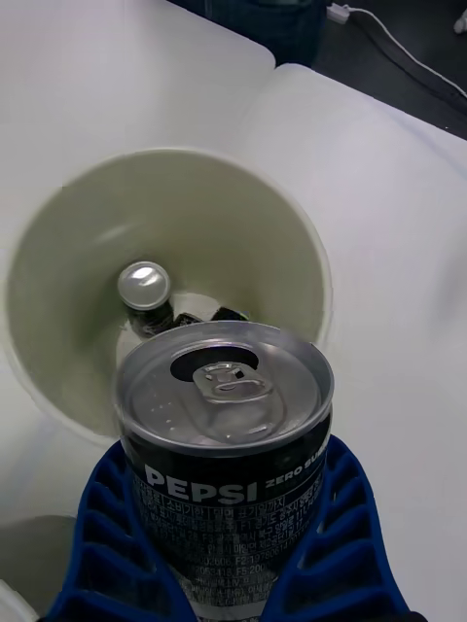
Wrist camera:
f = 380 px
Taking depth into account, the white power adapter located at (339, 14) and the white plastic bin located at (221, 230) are 201.0 centimetres apart.
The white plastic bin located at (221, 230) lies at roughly 33.1 centimetres from the camera.
